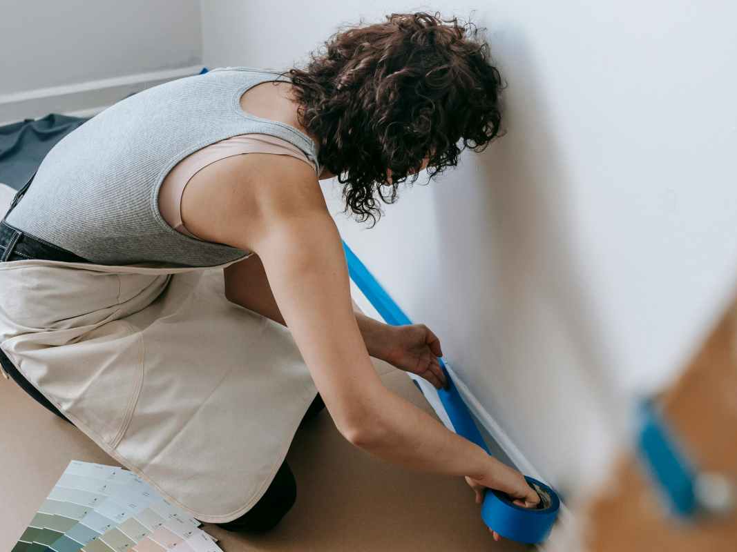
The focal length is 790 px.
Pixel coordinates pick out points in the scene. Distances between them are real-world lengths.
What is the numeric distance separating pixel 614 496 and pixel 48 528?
1485 millimetres

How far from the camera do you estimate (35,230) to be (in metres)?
1.38

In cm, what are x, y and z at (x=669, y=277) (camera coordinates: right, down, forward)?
(41, 0, 108)

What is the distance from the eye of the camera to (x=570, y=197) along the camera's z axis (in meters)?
1.23

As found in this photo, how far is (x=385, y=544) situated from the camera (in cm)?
153

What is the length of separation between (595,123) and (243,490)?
89cm

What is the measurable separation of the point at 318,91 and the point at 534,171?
14.8 inches

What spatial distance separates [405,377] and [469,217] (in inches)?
21.1

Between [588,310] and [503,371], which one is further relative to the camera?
[503,371]

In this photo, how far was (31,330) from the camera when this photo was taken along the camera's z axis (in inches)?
56.2

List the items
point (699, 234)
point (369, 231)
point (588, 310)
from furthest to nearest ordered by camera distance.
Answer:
point (369, 231), point (588, 310), point (699, 234)

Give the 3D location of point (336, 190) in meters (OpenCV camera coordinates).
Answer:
(-0.09, -0.23, 2.14)

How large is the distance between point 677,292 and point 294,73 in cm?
69

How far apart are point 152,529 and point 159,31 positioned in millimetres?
1895

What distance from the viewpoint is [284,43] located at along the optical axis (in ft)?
7.38

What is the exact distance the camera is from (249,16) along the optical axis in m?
2.45

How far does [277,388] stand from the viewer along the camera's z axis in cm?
157

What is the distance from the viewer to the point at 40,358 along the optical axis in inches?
55.8

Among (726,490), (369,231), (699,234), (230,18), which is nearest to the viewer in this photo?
(726,490)

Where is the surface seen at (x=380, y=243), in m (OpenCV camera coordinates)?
(0.03, -0.08, 2.01)

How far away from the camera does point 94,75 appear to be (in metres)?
2.76

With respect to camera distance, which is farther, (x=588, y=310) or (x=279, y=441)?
(x=279, y=441)

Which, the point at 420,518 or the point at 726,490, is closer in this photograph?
the point at 726,490
